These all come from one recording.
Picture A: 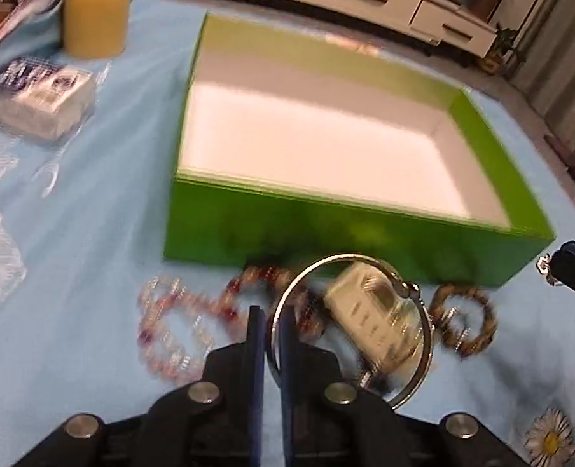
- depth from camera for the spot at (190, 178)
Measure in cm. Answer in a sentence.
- Along the camera's viewing axis, the spot at (190, 178) is 17.1 cm out.
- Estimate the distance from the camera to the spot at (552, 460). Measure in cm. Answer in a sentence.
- Looking through the camera, the spot at (552, 460) is about 21.0 cm away.
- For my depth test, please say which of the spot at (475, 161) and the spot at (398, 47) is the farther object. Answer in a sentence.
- Out of the spot at (475, 161) and the spot at (398, 47), the one further from the camera is the spot at (398, 47).
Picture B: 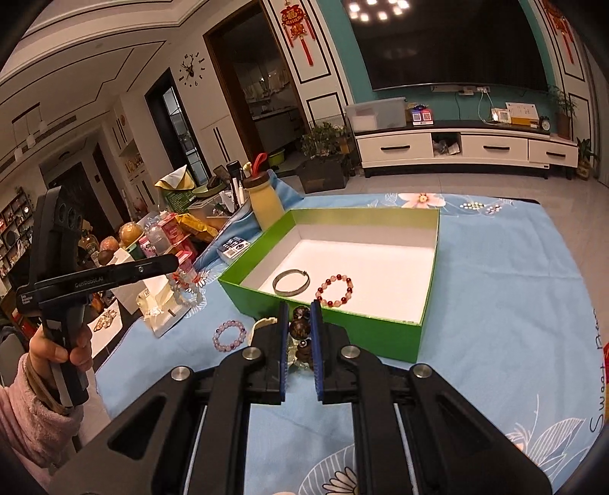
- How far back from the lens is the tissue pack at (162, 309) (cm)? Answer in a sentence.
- The tissue pack at (162, 309) appears at a camera distance of 35.9 cm.
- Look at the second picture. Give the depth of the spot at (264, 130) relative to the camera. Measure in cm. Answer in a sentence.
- Looking through the camera, the spot at (264, 130) is about 296.8 cm away.
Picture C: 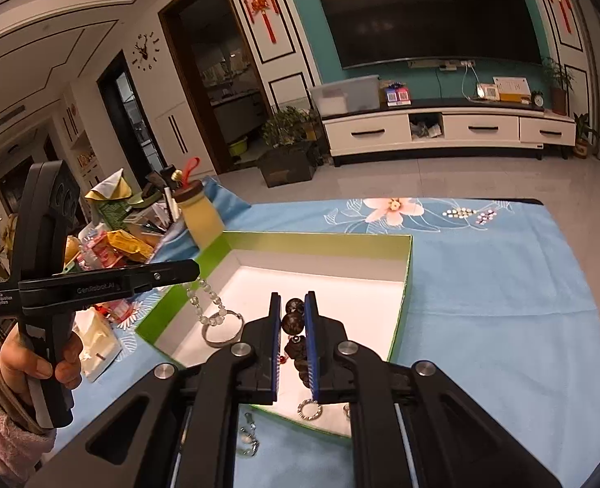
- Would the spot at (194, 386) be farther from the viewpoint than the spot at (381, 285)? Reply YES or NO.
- NO
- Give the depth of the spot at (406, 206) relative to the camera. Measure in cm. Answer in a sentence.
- From the viewpoint of this photo, the spot at (406, 206) is 41.8 cm away.
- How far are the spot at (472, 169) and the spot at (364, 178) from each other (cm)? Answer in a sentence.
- As the crow flies, the spot at (472, 169) to the spot at (364, 178) is 75.2 cm.
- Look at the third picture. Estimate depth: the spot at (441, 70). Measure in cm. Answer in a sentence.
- The spot at (441, 70) appears at a camera distance of 131.6 cm.
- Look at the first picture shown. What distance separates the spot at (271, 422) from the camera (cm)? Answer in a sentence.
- The camera's distance to the spot at (271, 422) comes out to 18.2 cm.
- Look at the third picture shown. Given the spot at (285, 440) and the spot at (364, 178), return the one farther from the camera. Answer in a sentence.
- Comparing the spot at (364, 178) and the spot at (285, 440), the more distant object is the spot at (364, 178).
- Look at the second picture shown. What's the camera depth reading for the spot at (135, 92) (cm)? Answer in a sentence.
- Seen from the camera, the spot at (135, 92) lies at a depth of 251.1 cm.
